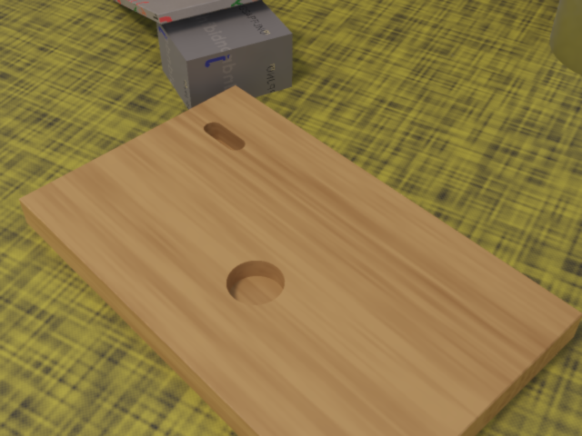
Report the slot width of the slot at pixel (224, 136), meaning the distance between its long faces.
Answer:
0.4 in
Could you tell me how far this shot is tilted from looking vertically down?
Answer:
45 degrees
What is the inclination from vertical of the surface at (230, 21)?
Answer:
90 degrees
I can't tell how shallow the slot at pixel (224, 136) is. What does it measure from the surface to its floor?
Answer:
0.4 in
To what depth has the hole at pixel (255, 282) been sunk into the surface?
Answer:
0.4 in
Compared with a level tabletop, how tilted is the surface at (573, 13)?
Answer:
90 degrees
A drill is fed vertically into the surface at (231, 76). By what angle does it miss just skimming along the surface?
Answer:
0 degrees
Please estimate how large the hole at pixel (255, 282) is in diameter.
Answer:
0.9 in
